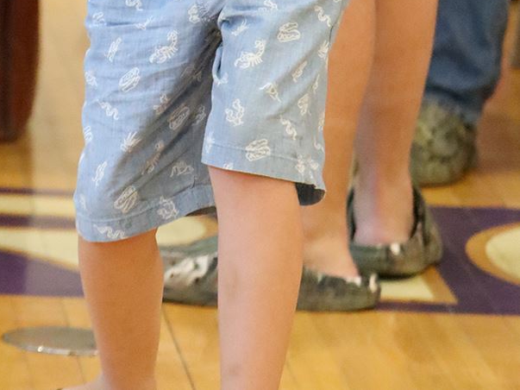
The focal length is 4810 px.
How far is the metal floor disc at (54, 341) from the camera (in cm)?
507.2
